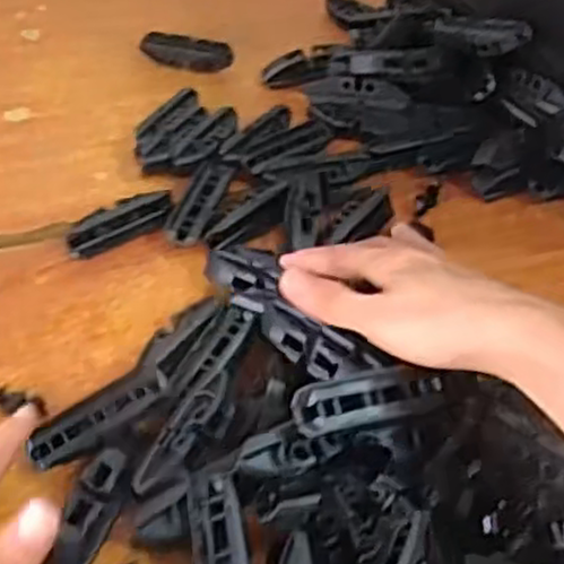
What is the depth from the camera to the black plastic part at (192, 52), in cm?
62.5
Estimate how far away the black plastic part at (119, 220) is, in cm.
49.3
